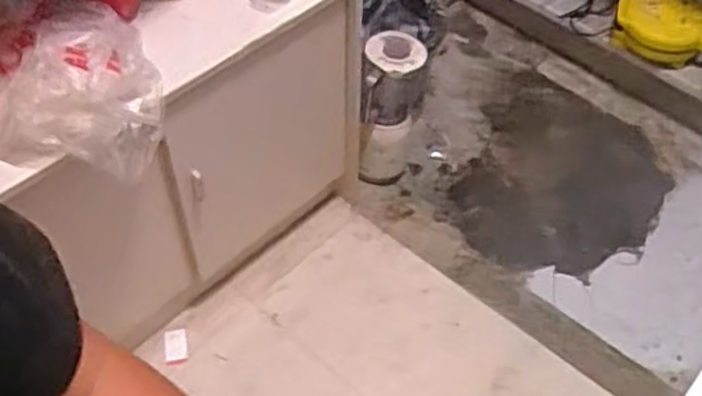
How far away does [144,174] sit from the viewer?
1.106 metres

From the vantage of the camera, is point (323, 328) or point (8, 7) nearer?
point (8, 7)

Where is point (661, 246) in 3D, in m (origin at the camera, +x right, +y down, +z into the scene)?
(0.680, 0.105, 1.700)

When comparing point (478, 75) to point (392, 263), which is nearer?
point (392, 263)

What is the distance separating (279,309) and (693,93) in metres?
1.071

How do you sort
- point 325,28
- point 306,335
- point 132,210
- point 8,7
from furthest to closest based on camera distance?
point 306,335 > point 325,28 > point 8,7 > point 132,210

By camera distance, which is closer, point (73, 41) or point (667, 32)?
point (73, 41)

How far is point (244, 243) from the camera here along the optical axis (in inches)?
60.80

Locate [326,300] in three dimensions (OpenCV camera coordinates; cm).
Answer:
(-4.9, 21.0, 163.6)

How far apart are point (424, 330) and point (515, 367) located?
191mm

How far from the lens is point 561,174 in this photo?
1842mm

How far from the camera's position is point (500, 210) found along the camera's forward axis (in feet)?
5.828

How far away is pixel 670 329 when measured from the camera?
5.145 feet

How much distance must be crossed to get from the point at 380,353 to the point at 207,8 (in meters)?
0.717

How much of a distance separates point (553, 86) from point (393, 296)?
763 millimetres

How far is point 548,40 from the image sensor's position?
6.743ft

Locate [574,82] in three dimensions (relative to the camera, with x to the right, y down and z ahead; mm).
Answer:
(572, -295, 1997)

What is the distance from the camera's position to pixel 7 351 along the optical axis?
32.0 centimetres

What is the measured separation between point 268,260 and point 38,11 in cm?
68.0

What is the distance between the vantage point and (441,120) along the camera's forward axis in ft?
6.428

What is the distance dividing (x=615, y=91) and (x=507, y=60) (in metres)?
0.301

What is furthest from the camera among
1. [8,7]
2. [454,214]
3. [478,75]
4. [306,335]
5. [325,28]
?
[478,75]

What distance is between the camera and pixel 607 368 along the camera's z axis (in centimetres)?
153.9
